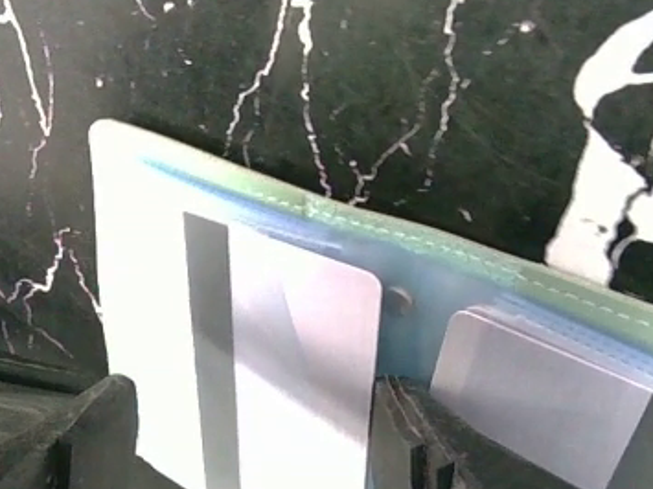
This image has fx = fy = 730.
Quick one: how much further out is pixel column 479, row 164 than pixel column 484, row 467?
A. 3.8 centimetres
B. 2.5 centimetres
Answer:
A
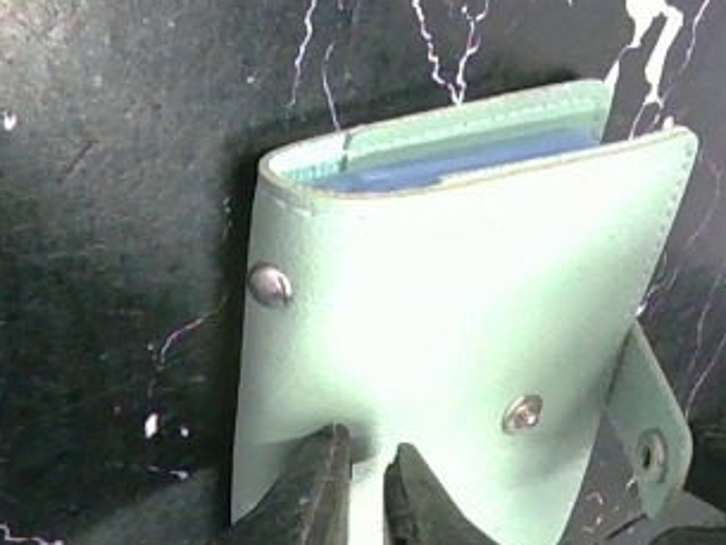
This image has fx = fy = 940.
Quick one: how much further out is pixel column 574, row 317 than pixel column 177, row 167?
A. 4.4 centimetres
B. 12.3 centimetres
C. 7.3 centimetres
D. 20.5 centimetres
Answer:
A
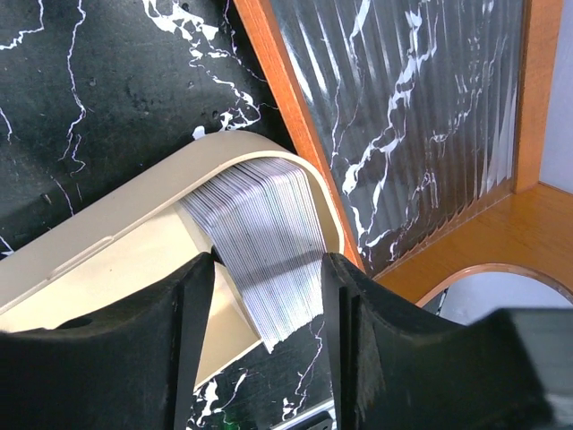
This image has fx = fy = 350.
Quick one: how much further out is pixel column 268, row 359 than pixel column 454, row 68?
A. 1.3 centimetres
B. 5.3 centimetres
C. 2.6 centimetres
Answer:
B
